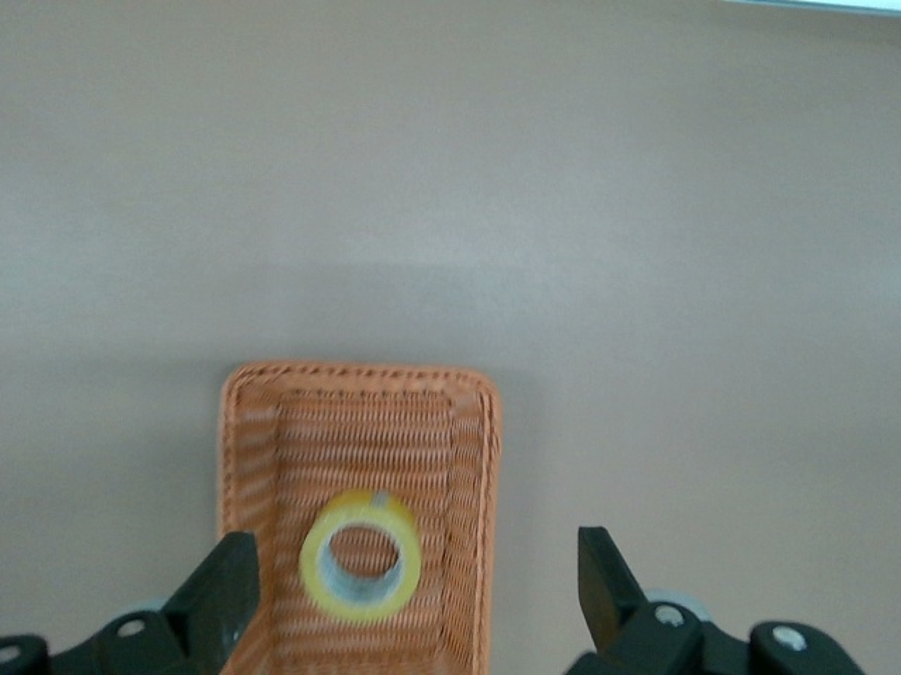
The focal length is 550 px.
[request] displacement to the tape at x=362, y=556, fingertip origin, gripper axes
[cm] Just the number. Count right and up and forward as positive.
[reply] (-7.7, -20.0, +35.9)
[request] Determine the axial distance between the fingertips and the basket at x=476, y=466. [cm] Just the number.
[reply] 32.1
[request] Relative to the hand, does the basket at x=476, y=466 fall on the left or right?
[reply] right
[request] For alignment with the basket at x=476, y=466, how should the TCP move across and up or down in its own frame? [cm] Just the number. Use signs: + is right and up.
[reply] (+3.4, -9.3)
